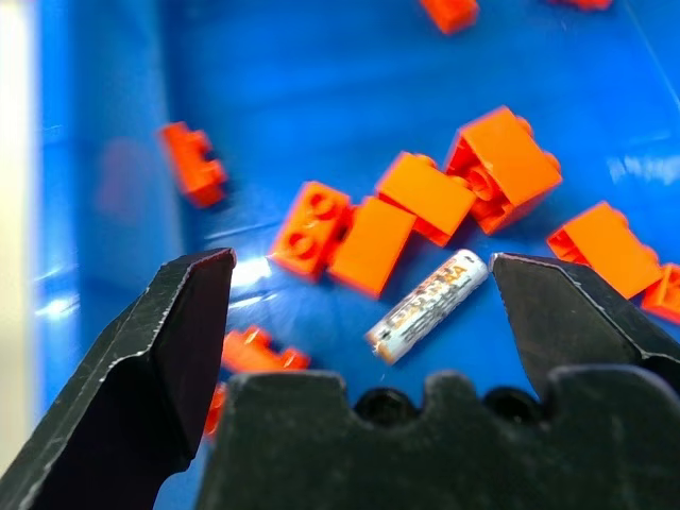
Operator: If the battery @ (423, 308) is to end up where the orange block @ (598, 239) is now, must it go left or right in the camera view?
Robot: right
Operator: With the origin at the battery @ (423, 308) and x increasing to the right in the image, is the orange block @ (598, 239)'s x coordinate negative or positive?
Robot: positive
